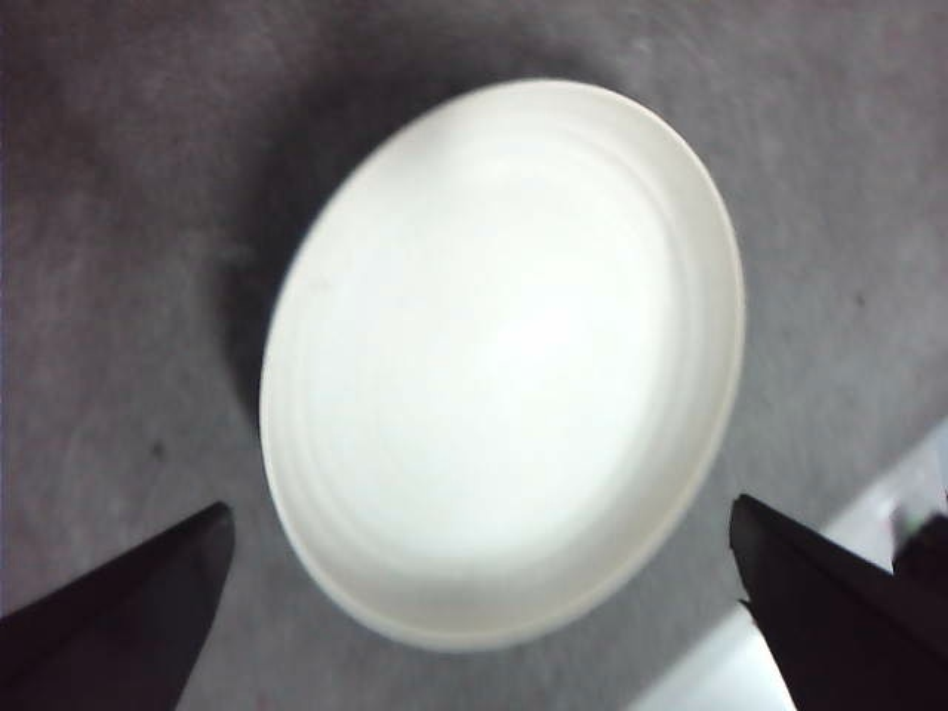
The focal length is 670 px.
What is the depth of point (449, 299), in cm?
24.0
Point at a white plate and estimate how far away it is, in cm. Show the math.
Position in the image: (501, 363)
Edge pixels: (408, 642), (593, 88)
Span in the image = √((593 - 408)² + (642 - 88)²) = 584 px
Real span ≈ 20.5 cm
Distance = focal length · real span / span in the image = 670 · 20.5 / 584 = 23.5 cm
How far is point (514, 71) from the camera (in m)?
0.247
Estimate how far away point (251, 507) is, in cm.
23.8
